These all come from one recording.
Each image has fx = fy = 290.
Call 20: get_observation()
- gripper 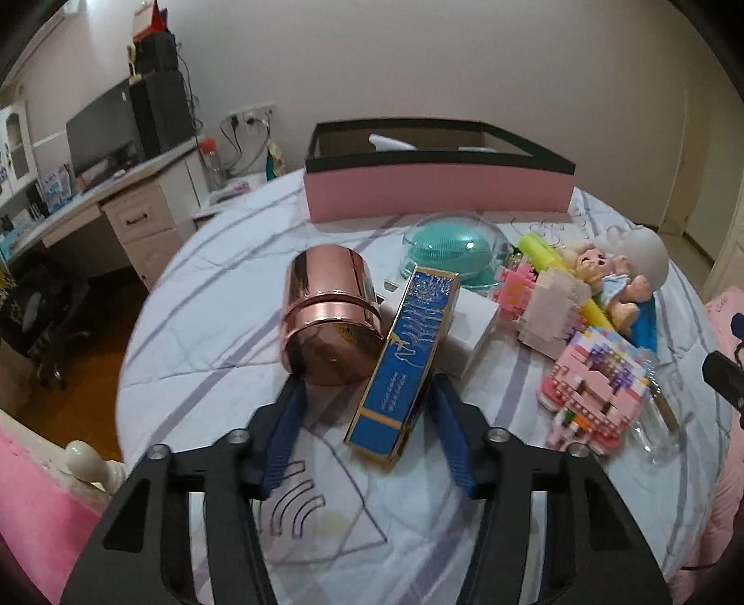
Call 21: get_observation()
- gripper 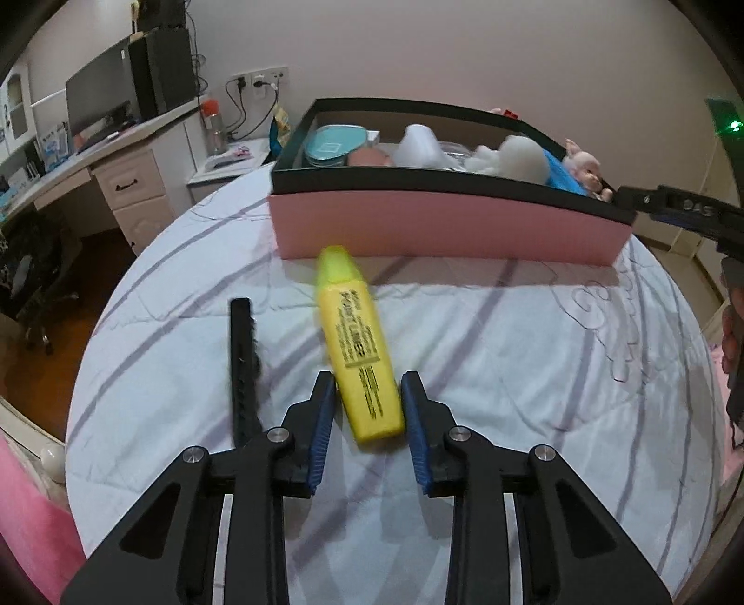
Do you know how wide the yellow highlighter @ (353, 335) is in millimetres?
around 24 mm
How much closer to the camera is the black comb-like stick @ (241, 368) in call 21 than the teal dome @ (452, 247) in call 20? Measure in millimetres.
56 mm
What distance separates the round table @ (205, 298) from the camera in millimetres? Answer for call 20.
around 170 mm
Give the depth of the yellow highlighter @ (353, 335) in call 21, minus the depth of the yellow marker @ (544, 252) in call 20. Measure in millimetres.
-36 mm
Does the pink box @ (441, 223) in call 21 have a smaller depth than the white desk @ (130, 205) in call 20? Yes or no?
yes
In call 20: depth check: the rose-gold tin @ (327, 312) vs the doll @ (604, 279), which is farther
the doll
